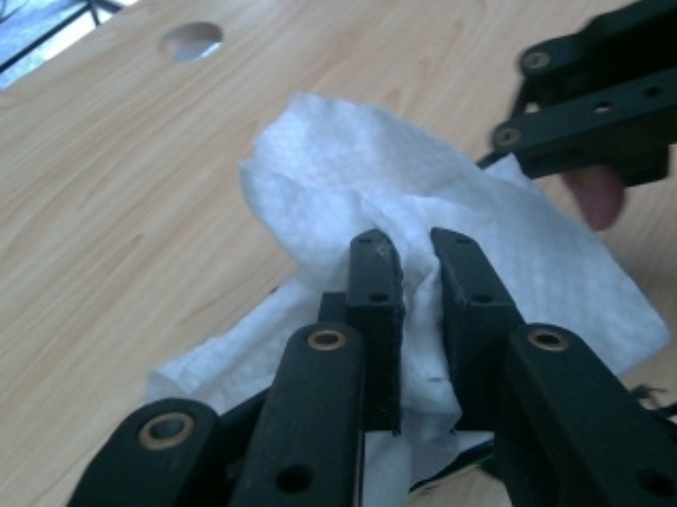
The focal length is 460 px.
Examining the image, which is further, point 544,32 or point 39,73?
point 39,73

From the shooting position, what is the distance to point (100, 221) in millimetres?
264

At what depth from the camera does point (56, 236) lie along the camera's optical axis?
0.863 feet

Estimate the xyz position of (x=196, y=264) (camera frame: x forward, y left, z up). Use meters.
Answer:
(0.241, 0.073, -0.005)

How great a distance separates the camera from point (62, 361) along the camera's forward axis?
0.222m

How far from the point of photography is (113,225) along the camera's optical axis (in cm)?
26.2

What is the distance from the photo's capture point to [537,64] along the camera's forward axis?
119 millimetres

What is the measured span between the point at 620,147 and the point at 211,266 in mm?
190

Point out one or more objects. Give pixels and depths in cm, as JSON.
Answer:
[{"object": "white wipe", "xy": [363, 198], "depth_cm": 10.2}]

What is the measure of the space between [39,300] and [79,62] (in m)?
0.201

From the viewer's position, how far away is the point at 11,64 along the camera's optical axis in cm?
120.9

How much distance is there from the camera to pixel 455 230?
0.101m

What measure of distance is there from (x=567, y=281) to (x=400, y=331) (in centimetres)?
4.2

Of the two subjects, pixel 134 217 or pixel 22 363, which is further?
pixel 134 217

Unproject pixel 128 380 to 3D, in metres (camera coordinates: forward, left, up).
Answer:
(0.212, 0.094, -0.057)

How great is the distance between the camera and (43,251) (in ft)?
0.848

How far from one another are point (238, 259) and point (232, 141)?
87mm

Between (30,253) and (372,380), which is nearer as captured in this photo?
(372,380)
